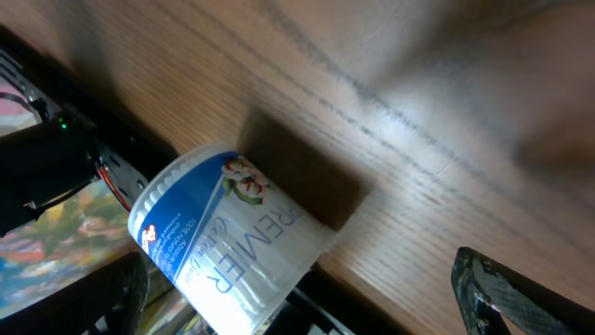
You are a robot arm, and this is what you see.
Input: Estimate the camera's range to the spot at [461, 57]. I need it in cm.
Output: 9.9 centimetres
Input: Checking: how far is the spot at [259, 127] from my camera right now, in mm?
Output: 172 millimetres
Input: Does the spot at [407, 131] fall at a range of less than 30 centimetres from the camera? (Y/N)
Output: Y
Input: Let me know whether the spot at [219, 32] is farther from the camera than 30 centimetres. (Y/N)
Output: N
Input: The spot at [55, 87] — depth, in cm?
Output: 29.0 centimetres
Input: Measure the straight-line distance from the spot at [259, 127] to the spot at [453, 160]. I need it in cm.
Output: 10.0 centimetres
